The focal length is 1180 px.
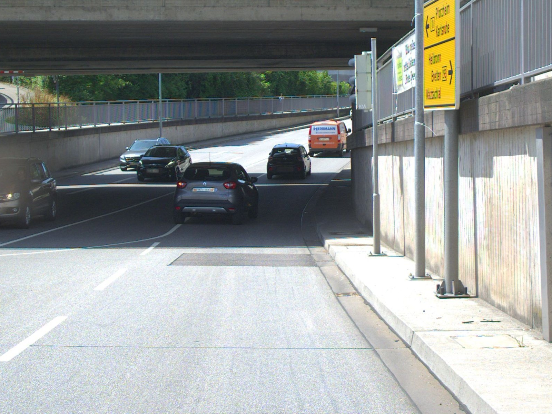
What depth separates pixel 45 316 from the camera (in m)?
12.9

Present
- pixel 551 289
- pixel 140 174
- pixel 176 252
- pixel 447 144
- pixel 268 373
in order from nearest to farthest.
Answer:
pixel 268 373 < pixel 551 289 < pixel 447 144 < pixel 176 252 < pixel 140 174

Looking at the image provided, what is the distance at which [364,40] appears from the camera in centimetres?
3665

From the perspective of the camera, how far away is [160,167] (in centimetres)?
4943

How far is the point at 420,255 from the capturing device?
1850cm

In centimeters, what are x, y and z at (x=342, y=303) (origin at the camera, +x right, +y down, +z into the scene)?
(82, 118, 1456)

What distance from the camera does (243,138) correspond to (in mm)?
79802

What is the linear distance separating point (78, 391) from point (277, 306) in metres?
5.78

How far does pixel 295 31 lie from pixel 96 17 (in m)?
6.39

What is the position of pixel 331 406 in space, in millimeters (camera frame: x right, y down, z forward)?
(375, 1342, 8031)

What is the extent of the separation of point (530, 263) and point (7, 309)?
6.04 meters

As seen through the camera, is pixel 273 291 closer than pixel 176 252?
Yes

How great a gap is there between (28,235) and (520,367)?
60.8 feet

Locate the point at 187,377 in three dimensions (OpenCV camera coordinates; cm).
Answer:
(-69, 132, 921)

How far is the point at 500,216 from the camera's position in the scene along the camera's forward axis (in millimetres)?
12345

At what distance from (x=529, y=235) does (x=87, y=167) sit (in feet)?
156

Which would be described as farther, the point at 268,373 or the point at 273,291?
the point at 273,291

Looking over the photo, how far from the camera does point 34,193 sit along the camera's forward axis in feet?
92.2

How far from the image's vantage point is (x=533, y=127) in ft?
32.6

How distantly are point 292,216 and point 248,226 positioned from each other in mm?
3882

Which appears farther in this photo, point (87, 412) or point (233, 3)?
point (233, 3)

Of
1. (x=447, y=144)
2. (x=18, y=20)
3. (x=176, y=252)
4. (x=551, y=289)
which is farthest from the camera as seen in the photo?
(x=18, y=20)

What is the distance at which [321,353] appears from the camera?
10511 millimetres
